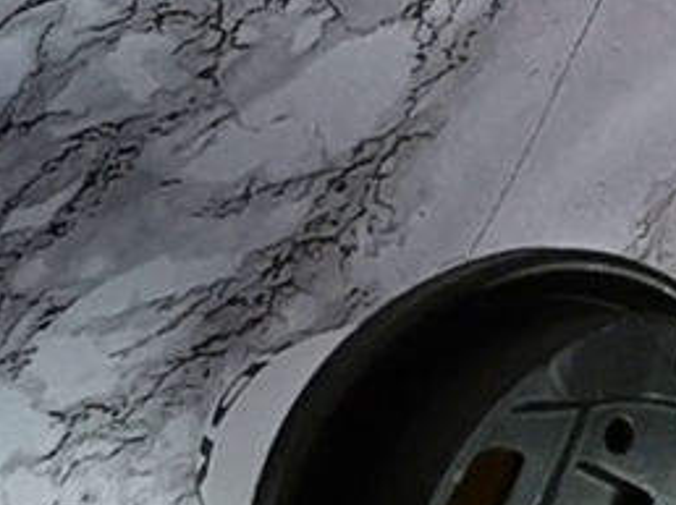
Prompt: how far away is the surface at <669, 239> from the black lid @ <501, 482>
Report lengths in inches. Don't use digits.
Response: Eight inches

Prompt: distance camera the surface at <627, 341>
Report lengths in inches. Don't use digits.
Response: Four inches

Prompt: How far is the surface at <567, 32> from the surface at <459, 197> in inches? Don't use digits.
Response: Three inches

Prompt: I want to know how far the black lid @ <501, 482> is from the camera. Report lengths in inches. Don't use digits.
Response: Four inches

